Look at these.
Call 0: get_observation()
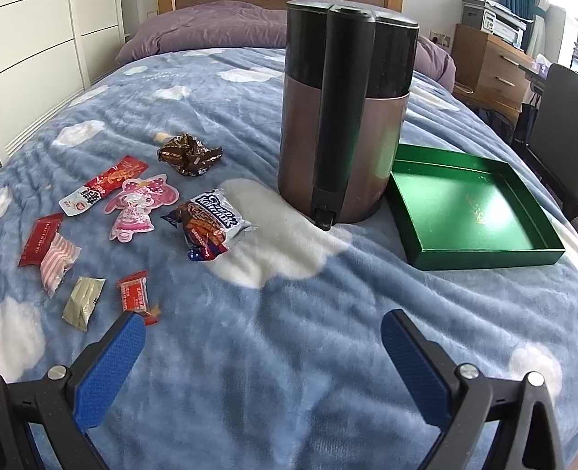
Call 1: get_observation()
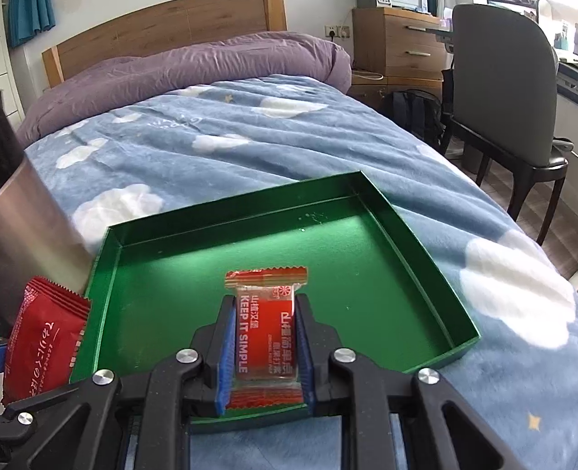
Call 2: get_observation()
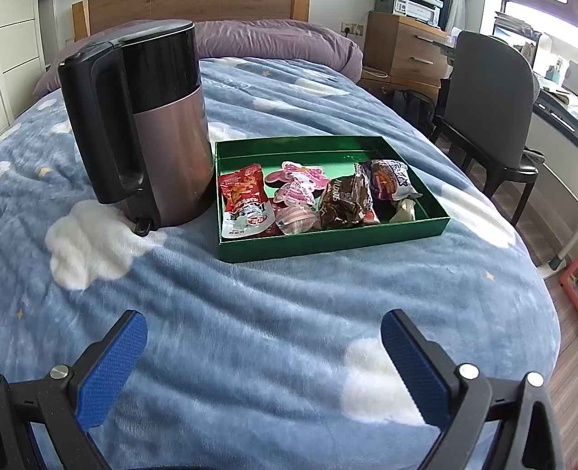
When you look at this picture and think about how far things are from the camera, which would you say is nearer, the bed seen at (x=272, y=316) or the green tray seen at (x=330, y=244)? It looks like the bed is nearer.
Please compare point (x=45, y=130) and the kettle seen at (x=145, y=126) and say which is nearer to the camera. The kettle seen at (x=145, y=126) is nearer.
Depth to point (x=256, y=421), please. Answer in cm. Roughly 17.8 centimeters.
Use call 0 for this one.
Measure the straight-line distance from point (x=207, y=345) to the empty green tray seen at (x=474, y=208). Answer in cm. It's about 40.0 centimeters.
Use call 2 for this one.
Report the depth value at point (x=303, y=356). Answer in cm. Depth: 22.4 centimeters.
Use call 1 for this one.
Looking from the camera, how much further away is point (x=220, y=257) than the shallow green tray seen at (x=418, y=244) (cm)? 4.9 centimeters behind.
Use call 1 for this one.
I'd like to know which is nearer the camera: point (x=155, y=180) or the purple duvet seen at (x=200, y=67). Point (x=155, y=180), by the look of it.
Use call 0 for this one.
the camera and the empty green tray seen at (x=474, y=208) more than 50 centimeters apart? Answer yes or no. no
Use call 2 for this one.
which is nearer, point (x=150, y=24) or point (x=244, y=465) Going with point (x=244, y=465).
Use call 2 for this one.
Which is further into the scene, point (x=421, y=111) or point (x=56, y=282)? Point (x=421, y=111) is deeper.
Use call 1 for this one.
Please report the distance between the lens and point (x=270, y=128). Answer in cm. Estimated at 50.2 centimeters.
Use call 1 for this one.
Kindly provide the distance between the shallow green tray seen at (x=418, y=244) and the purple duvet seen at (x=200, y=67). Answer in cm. Close to 102.7 centimeters.
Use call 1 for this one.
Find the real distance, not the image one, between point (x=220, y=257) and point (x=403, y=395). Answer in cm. It's about 22.7 centimeters.
